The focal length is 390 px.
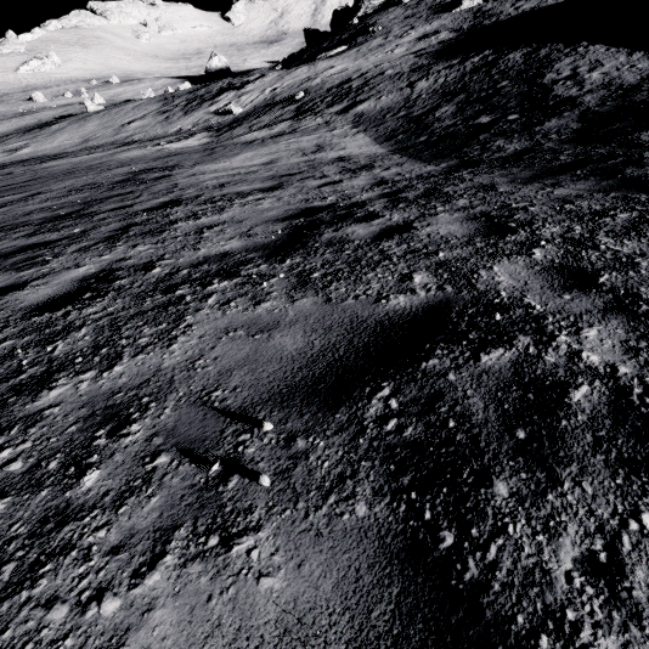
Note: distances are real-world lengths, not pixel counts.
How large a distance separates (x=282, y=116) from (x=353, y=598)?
23588 mm

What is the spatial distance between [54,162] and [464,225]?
21.4 metres

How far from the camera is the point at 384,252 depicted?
3663mm

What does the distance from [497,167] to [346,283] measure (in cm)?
592

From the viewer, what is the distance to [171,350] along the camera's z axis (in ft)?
7.99

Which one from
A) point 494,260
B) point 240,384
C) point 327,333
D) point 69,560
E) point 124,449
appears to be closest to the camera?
point 69,560

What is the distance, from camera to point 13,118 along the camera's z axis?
48706mm

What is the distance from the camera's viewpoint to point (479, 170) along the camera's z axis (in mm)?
7466

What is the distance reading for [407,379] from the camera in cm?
187

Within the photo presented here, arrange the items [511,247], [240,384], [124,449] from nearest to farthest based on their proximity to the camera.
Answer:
[124,449] → [240,384] → [511,247]

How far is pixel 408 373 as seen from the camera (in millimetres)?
1916

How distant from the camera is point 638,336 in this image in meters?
1.96

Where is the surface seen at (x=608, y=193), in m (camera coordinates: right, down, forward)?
(3.24, -1.48, 4.55)

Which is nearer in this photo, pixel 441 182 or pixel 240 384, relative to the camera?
pixel 240 384

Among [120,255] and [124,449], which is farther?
[120,255]

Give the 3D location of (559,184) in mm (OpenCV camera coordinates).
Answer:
(3174, -1880, 5391)

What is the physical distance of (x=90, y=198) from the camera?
9.25 m

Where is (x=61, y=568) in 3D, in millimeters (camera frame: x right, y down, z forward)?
(-856, 794, 1215)

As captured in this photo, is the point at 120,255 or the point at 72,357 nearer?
the point at 72,357

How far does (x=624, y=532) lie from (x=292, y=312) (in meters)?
2.06

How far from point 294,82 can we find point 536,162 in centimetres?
2518

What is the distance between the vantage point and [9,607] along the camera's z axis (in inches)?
44.2

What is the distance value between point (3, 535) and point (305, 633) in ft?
3.87
